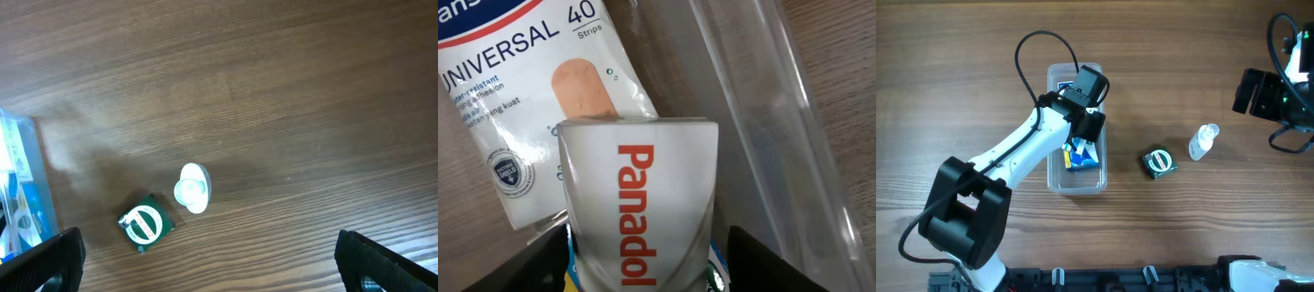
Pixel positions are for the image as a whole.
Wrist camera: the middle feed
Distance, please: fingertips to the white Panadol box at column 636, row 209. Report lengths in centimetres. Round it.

2 centimetres

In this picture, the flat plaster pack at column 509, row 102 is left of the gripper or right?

left

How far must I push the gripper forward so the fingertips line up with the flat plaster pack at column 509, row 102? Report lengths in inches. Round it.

1 inch

